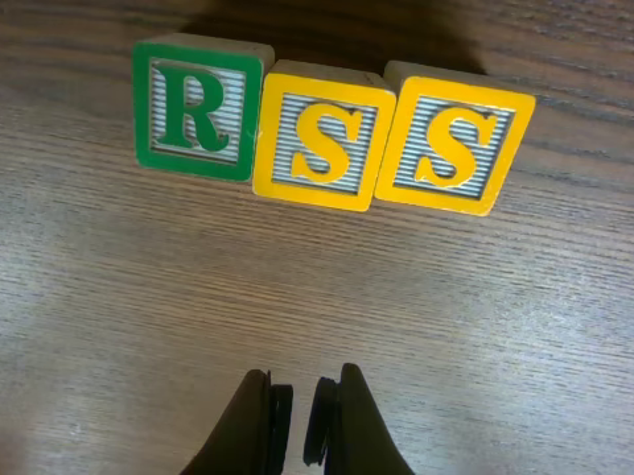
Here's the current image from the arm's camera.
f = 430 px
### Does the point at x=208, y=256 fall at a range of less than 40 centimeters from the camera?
Yes

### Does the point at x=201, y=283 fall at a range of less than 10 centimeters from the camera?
No

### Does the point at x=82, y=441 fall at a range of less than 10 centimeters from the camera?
No

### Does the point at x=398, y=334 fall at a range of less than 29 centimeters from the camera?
Yes

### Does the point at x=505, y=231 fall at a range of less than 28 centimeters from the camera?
Yes

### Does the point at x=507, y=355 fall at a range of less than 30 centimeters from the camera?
Yes

